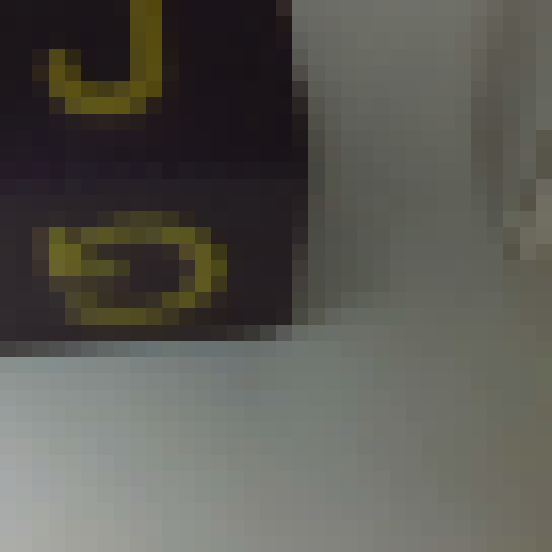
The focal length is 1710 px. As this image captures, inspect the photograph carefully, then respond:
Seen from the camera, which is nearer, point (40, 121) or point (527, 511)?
point (40, 121)

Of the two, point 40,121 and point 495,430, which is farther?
point 495,430

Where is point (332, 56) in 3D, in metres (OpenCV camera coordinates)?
(0.007, -0.027, 0.208)

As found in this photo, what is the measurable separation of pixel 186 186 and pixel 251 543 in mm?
42

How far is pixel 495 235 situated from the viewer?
19.8cm

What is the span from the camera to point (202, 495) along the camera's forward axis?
18.3cm

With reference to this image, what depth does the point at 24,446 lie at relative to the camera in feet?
0.603

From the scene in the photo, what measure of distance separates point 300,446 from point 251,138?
41 mm

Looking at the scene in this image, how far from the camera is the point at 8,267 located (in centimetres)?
17.1

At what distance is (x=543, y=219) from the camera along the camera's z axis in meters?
0.195

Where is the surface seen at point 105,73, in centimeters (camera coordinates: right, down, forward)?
(-1.6, -2.0, 16.3)

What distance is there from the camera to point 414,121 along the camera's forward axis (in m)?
0.204

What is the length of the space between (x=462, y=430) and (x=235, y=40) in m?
0.051

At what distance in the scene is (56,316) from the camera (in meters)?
0.181

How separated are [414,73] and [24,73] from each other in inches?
2.39

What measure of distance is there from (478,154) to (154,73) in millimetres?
51

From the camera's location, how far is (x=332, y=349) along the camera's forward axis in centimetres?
19.1

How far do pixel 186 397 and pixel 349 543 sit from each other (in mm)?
23

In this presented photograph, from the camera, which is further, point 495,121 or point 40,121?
point 495,121

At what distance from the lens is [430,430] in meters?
0.187

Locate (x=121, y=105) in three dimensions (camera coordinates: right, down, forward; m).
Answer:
(-0.015, -0.016, 0.161)
